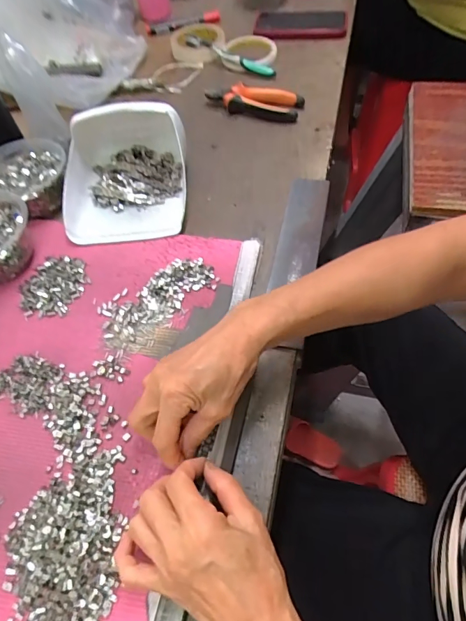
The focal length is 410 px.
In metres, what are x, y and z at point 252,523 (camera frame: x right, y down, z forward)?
(0.014, 0.152, 0.295)

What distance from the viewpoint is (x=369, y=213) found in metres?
0.938

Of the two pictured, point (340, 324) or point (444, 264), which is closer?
point (444, 264)

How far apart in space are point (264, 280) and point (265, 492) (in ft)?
0.726

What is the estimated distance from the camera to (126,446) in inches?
14.58

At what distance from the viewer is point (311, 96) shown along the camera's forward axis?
637 mm

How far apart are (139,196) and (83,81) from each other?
290 mm

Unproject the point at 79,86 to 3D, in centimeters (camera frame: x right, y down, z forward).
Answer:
(-24.5, -35.9, 66.2)

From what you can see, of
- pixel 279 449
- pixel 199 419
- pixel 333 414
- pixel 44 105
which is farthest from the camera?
pixel 333 414

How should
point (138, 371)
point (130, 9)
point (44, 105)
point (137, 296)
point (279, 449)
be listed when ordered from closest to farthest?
point (279, 449) → point (138, 371) → point (137, 296) → point (44, 105) → point (130, 9)

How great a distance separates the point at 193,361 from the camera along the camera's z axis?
1.066ft

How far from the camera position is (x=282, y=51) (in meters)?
0.728

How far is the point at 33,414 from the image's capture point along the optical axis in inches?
15.56

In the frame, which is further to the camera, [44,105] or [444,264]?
[44,105]

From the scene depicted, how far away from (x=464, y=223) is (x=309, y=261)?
16.1 centimetres

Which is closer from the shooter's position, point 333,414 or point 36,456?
point 36,456

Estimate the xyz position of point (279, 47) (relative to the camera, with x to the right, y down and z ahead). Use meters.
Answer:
(0.082, -0.465, 0.730)

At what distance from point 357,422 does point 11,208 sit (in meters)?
0.911

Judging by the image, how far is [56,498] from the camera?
0.345 metres

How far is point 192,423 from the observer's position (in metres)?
0.336

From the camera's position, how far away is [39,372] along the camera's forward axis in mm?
415

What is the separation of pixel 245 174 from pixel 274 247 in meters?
0.143

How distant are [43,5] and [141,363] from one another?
0.734 metres
